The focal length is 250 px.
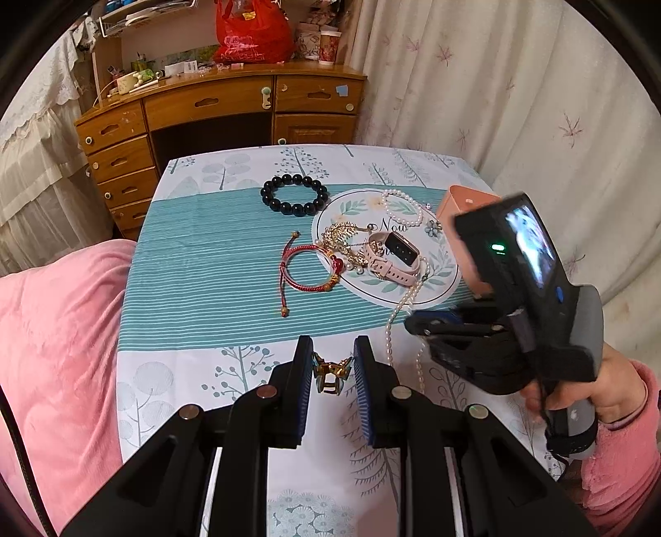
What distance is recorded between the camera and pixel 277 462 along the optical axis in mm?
168

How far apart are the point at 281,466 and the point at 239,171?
15.77 inches

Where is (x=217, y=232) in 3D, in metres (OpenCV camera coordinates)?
(-0.138, -0.059, 0.292)

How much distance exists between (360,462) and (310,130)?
106.3cm

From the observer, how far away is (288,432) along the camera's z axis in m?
0.065

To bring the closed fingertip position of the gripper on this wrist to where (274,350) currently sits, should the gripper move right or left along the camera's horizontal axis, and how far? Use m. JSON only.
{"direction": "left", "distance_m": 0.050}

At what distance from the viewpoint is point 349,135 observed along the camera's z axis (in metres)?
0.967

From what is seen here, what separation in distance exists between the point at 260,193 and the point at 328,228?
0.395 feet

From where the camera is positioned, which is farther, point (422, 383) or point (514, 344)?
point (422, 383)

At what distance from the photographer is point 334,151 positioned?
43.8cm

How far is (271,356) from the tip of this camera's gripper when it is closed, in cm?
10.9

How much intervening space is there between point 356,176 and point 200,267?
283 millimetres

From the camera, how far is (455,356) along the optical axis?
0.456 ft

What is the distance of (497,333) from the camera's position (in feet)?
0.443

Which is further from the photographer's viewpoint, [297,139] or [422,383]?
[297,139]

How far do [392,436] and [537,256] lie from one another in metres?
0.120

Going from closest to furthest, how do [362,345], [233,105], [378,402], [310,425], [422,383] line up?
[378,402]
[362,345]
[310,425]
[422,383]
[233,105]

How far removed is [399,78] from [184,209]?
0.772m

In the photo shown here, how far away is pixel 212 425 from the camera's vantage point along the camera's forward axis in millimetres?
66

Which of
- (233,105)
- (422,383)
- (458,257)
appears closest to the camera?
(422,383)

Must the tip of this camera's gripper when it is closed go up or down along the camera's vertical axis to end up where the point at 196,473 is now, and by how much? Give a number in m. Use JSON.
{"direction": "down", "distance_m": 0.017}

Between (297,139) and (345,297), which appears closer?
(345,297)

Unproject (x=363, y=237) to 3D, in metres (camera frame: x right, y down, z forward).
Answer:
(0.043, -0.054, 0.318)

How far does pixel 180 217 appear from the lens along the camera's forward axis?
11.75 inches

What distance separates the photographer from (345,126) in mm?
925

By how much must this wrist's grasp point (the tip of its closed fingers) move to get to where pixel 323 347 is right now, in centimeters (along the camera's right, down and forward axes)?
(-0.5, 2.8, 10.1)

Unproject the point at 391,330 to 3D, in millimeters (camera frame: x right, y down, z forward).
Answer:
(63, 51, 250)
